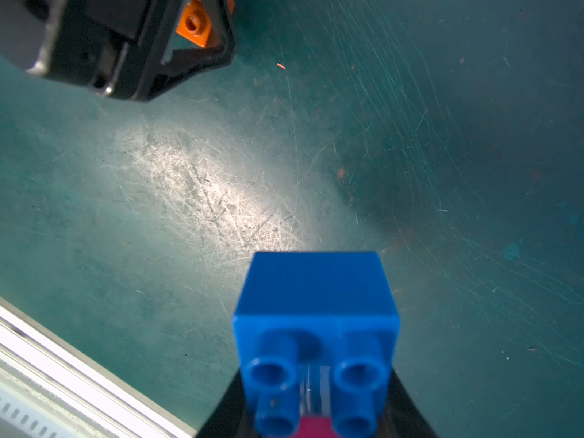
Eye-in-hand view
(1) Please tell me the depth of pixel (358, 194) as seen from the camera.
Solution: 178 millimetres
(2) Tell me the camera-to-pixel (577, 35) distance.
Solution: 135 millimetres
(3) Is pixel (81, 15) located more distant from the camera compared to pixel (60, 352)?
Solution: no
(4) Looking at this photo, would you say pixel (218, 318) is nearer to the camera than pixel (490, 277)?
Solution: no
